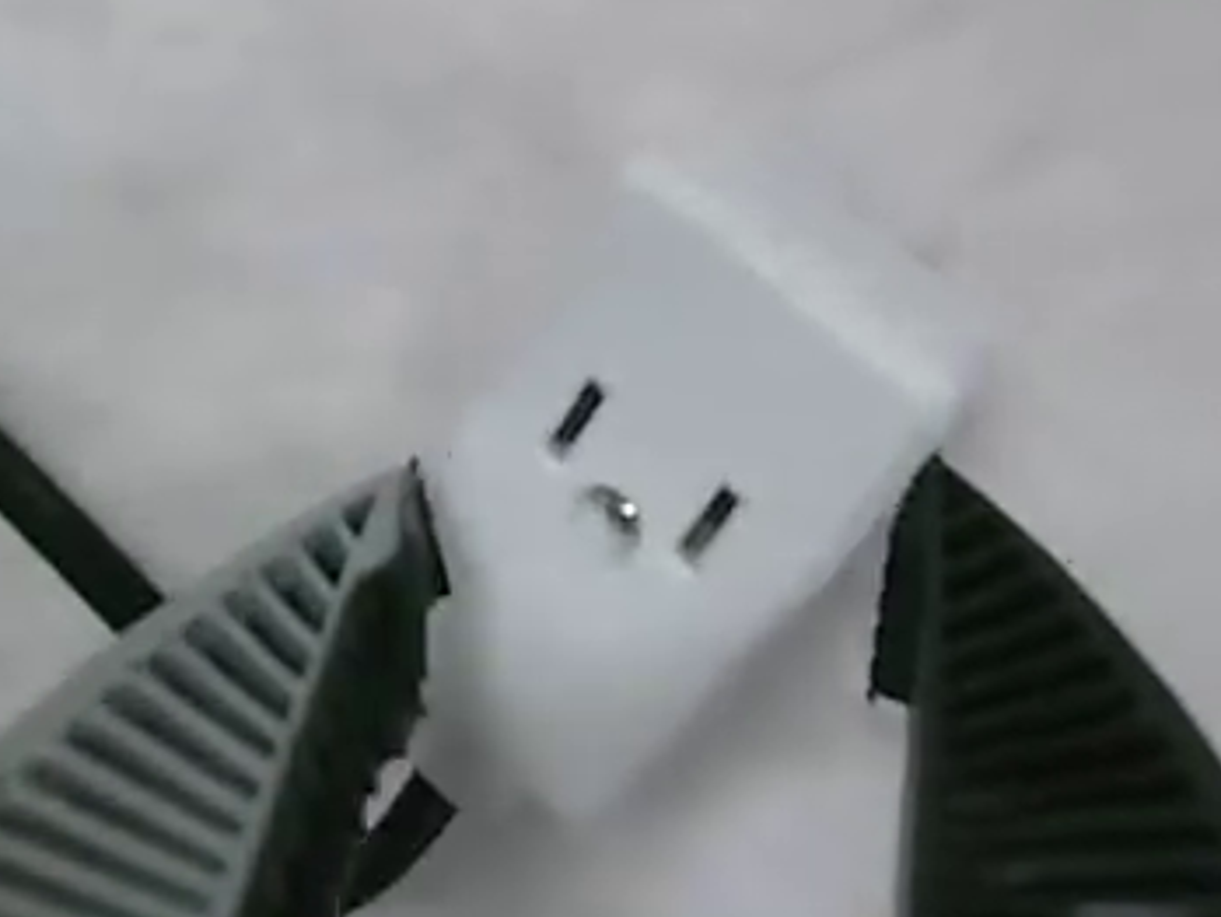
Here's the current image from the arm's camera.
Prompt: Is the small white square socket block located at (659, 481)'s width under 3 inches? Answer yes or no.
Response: Yes

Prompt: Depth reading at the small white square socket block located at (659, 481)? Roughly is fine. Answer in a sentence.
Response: From where the picture was taken, the small white square socket block located at (659, 481) is about 5 inches away.

